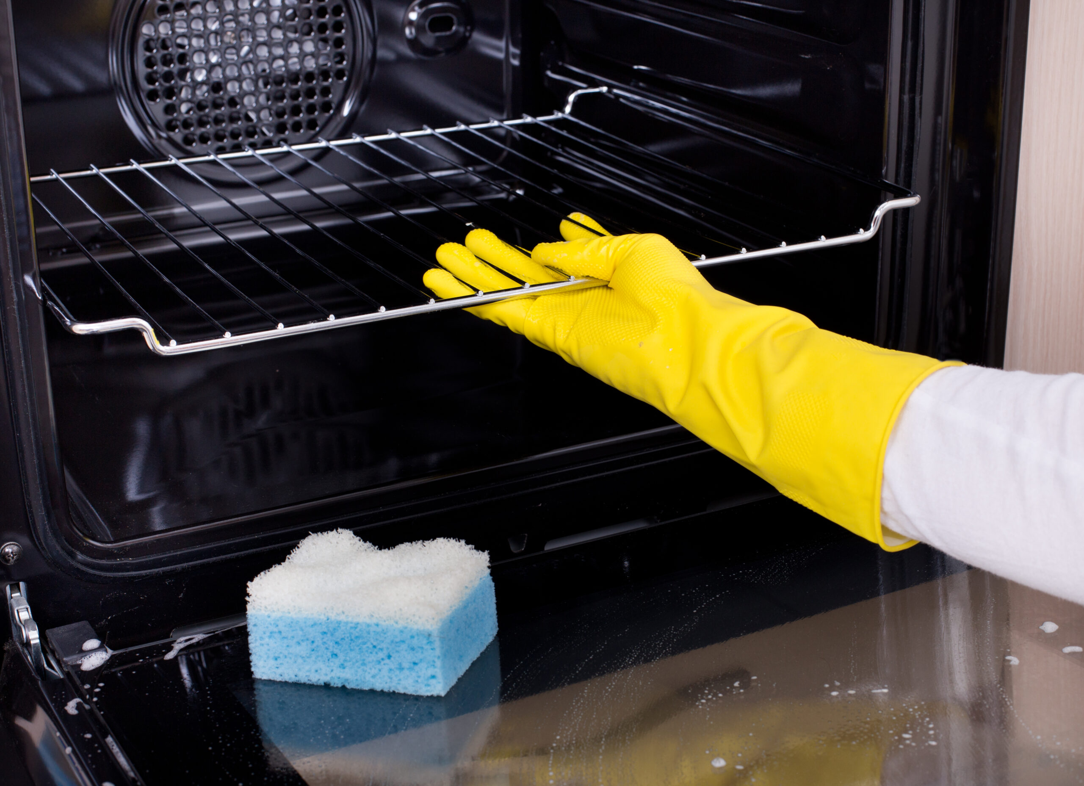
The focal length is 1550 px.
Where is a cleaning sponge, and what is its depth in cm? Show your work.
Position in the image: (372, 614)
Endpoints: (248, 620), (496, 607)
Size in the image = √((496 − 248)² + (620 − 607)²) = 248 px
Actual size ≈ 12.4 cm
Depth = focal length × actual size ÷ size in the image = 1550 × 12.4 ÷ 248 = 77.5 cm
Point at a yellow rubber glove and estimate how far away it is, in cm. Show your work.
Position in the image: (707, 361)
Endpoints: (447, 244), (885, 448)
Size in the image = √((885 − 447)² + (448 − 244)²) = 483 px
Actual size ≈ 25.6 cm
Depth = focal length × actual size ÷ size in the image = 1550 × 25.6 ÷ 483 = 82.2 cm
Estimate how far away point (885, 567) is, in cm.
86.8
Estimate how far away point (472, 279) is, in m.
0.926
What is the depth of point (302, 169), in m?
1.112
